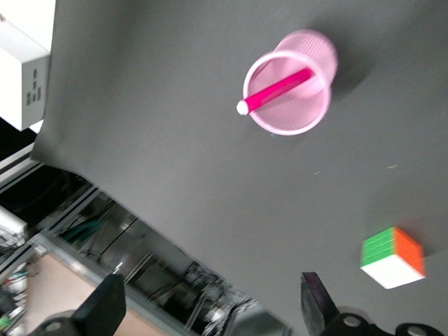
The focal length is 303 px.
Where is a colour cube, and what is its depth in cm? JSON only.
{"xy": [393, 257], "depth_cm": 43.6}
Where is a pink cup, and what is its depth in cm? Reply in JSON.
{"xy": [293, 105], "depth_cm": 37.3}
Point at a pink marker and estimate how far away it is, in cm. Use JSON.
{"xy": [277, 92], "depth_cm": 31.8}
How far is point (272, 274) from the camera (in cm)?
67.5
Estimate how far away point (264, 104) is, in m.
0.318
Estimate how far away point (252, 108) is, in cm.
30.9
